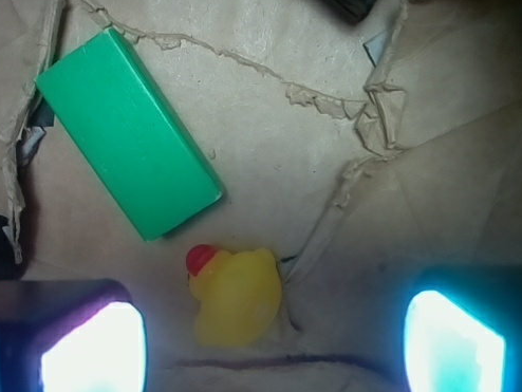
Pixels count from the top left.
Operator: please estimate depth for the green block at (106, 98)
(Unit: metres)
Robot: 0.103 m, roughly.
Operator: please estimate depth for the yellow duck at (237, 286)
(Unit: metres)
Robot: 0.104 m, roughly.
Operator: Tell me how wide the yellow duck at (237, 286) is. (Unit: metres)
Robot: Maybe 0.028 m.
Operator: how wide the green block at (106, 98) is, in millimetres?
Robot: My estimate is 30 mm.
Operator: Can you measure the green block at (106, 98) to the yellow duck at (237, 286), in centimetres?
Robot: Somewhere around 6.9 cm.
